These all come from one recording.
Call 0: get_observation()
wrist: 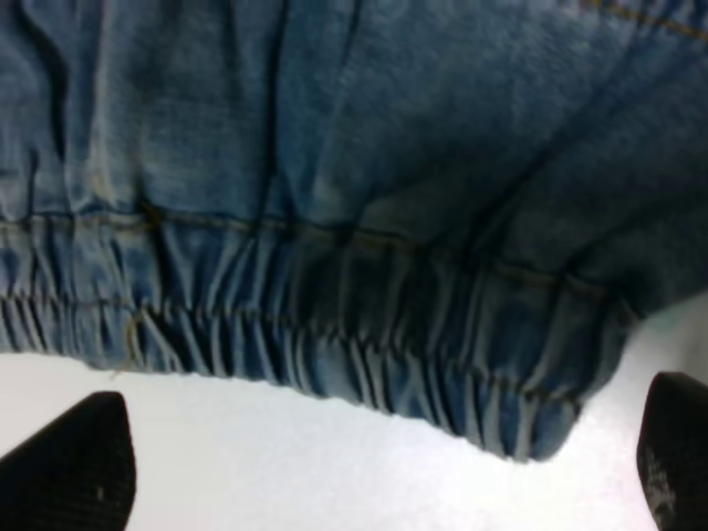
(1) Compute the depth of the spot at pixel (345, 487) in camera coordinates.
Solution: 18.0 centimeters.
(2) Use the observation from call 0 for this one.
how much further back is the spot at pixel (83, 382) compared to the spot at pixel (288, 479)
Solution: 3.1 centimeters.
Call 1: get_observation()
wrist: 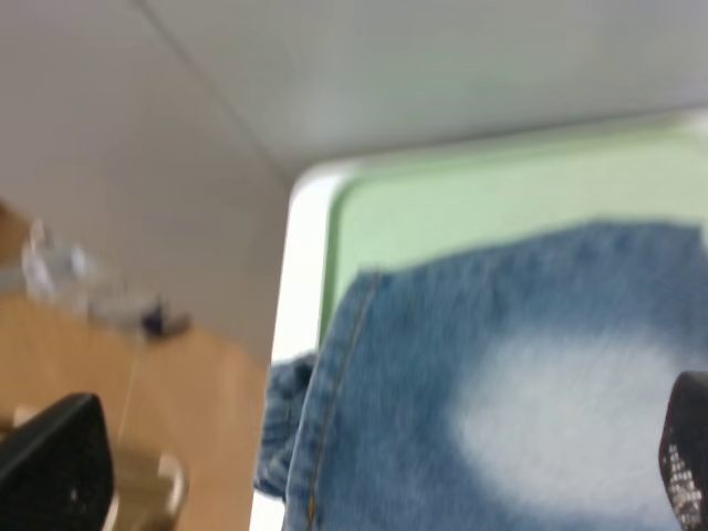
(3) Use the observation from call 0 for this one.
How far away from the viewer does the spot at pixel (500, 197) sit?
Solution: 14.2 centimeters.
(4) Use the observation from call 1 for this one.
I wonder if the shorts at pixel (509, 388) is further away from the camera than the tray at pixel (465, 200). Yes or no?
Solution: No.
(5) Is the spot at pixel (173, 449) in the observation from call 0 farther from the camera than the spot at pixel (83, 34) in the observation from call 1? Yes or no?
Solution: No.
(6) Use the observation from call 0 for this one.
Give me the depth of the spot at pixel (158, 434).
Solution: 20.8 centimeters.
